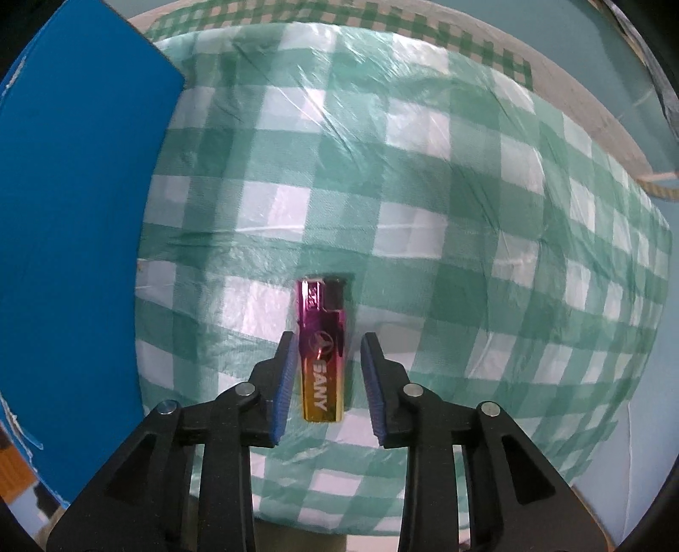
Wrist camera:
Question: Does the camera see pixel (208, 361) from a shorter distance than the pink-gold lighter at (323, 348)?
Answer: Nope.

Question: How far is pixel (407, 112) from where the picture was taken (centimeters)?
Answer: 11.6 centimeters.

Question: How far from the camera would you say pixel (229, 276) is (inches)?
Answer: 5.2 inches.

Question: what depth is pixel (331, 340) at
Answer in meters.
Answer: 0.116 meters.

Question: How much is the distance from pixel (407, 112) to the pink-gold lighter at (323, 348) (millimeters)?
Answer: 127 millimeters.

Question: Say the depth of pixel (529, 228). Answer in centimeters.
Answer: 11.8 centimeters.

